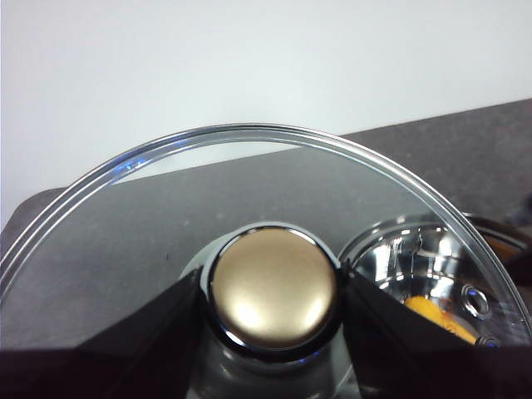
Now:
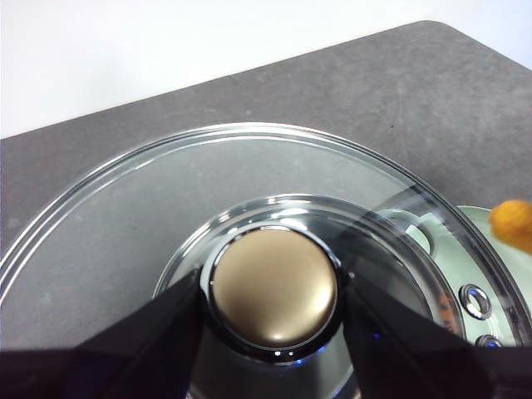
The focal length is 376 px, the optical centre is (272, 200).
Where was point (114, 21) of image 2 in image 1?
[310, 78]
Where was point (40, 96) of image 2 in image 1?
hidden
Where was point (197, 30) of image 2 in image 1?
[372, 86]
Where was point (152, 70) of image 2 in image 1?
[330, 116]
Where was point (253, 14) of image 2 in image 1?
[424, 74]
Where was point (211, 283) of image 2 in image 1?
moved
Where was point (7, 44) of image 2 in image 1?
[236, 92]
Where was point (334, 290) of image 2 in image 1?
moved
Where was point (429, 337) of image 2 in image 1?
on the gripper
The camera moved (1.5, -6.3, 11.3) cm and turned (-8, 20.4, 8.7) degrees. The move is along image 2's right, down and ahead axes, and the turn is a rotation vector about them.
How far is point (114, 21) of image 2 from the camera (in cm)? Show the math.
In image 1: (310, 78)
Lens distortion: small
Without the rotation = (310, 78) rotated by (8, -20.4, -8.7) degrees = (147, 16)
Parallax in x = 147 − 114 = 33 px
Pixels from centre = 147 − 272 = -125 px
Depth = (focal length × move right − pixels from centre × move ahead) ÷ parallax = (376 × 1.5 − (-125) × 11.3) ÷ 33 = (564 − (-1412.5)) ÷ 33 = 1976.5 ÷ 33 = 59.9 cm
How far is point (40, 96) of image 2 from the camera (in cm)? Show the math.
In image 1: hidden, so can't triangulate
Depth ≈ 62.8 cm
